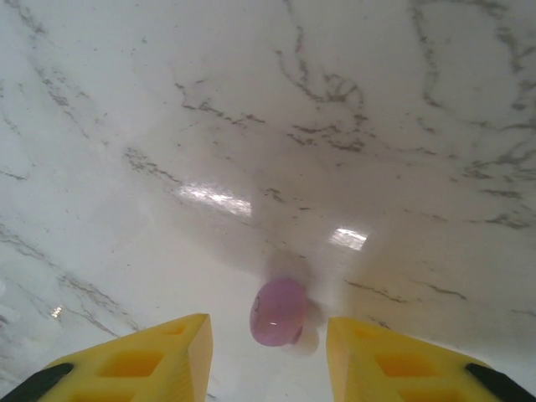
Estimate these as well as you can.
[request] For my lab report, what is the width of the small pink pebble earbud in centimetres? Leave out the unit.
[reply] 1.5
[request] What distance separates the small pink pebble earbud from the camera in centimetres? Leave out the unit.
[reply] 9.1
